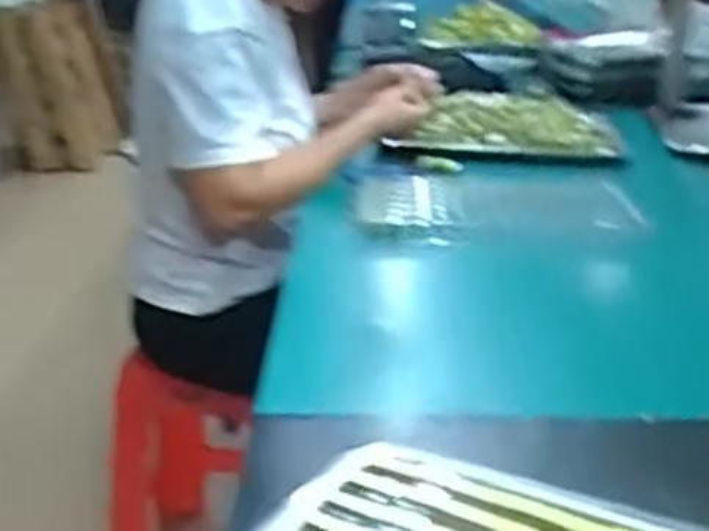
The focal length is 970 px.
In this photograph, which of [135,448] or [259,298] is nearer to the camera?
[259,298]

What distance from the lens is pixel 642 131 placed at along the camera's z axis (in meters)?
1.50

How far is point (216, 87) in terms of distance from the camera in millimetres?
1176

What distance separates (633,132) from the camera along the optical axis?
1.52 meters

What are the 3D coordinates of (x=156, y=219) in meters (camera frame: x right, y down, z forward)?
(-0.276, -0.064, 1.347)

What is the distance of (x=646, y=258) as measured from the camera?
3.831 feet

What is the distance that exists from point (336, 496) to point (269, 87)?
2.918 ft

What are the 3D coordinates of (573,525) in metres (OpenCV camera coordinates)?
(0.096, 0.114, 0.424)

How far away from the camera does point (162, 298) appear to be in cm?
127.9

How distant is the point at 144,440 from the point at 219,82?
2.397 feet

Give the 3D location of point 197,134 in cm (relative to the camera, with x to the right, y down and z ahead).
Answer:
(-19.1, -16.0, 117.8)

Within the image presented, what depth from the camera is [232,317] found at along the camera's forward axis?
127.6 centimetres

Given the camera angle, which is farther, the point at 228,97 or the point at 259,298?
the point at 259,298

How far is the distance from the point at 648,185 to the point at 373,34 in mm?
877

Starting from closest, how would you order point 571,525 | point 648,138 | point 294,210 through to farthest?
point 571,525 < point 294,210 < point 648,138

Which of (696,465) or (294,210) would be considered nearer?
(696,465)

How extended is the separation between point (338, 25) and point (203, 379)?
906 millimetres

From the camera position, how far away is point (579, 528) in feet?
1.39

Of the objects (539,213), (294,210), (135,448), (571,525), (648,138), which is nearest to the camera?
(571,525)

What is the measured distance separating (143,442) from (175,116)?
687 millimetres

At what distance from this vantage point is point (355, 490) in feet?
1.46

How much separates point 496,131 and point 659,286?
35.2cm

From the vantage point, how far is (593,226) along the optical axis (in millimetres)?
1137
